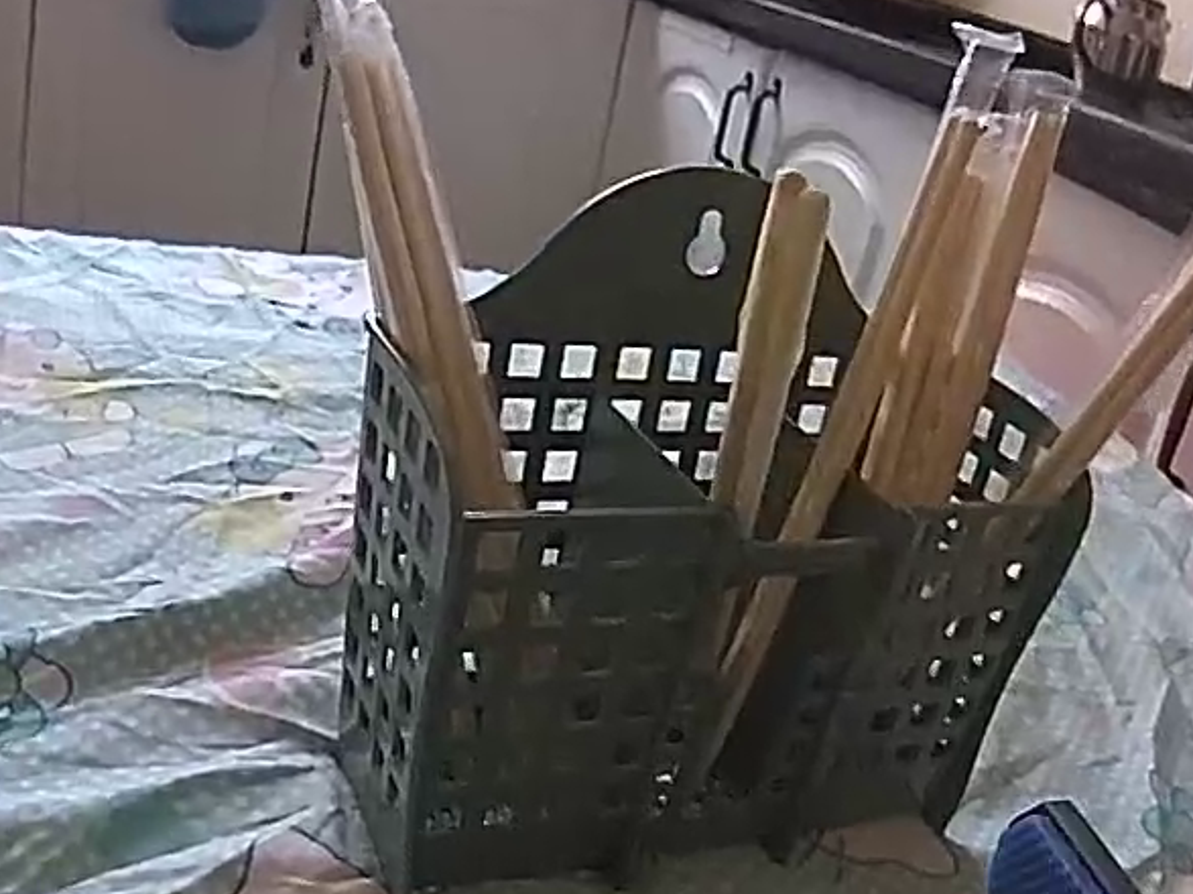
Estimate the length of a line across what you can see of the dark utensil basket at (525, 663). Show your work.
Actual size ≈ 17.4 cm
Opposite edges: (643, 177), (751, 837)
Size in pixels = √((751 - 643)² + (837 - 177)²) = 669 px
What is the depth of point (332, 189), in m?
1.73
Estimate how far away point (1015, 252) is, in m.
0.33
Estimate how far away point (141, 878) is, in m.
0.28
